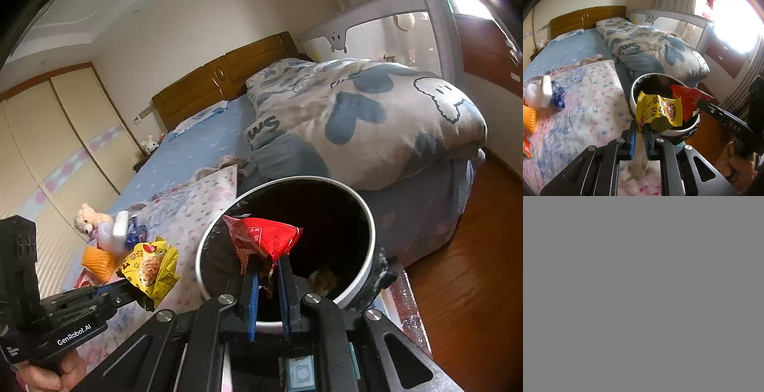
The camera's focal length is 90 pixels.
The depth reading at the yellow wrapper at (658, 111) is 0.097 meters.
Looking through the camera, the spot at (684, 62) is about 0.380 meters away.
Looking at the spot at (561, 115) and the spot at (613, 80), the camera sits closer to the spot at (561, 115).
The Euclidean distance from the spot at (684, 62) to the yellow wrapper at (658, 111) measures 0.391 meters.
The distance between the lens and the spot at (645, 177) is 0.124 meters.
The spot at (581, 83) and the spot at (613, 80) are 0.105 meters apart.
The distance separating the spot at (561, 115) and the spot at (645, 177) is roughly 0.240 meters.
